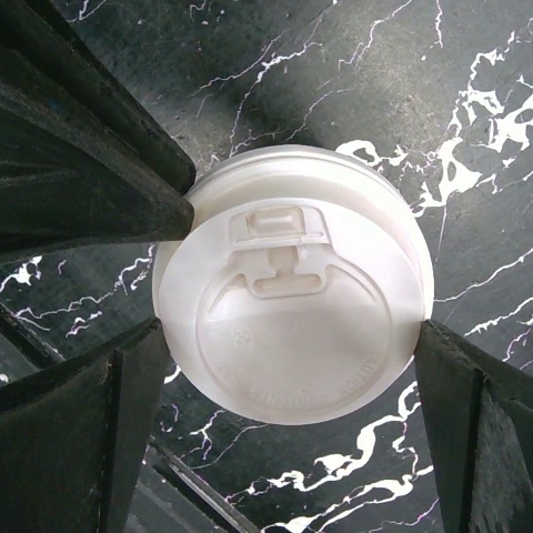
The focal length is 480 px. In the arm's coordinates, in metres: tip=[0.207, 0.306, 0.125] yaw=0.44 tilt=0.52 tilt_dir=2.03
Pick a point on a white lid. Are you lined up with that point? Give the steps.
White lid: pixel (288, 294)
Going straight down, the gripper lands at: (288, 328)
Offset right in the image: about 0.000 m
Offset up in the image: about 0.014 m
Image right, in the arm's axes = (cos(yaw), sin(yaw)) = (cos(0.44), sin(0.44)) = (0.905, 0.426)
Image up, in the arm's axes = (-sin(yaw), cos(yaw)) = (-0.426, 0.905)
Move = offset right * image right + offset up * image up = 0.000 * (0.905, 0.426) + 0.014 * (-0.426, 0.905) = (-0.006, 0.013) m
New position = tip + move = (0.207, 0.306) + (-0.006, 0.013) = (0.201, 0.319) m
Distance to move = sqrt((-0.006)^2 + 0.013^2) = 0.014 m
Lined up (within 0.02 m)? 0.014 < 0.02, so yes
